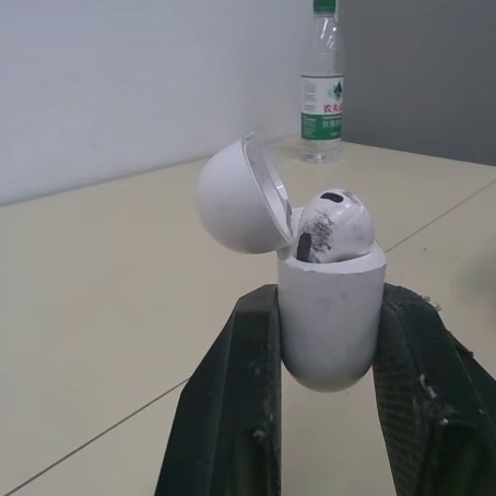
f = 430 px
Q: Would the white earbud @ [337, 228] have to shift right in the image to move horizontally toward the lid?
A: no
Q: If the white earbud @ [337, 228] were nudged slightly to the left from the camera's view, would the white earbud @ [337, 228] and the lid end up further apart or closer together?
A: closer together
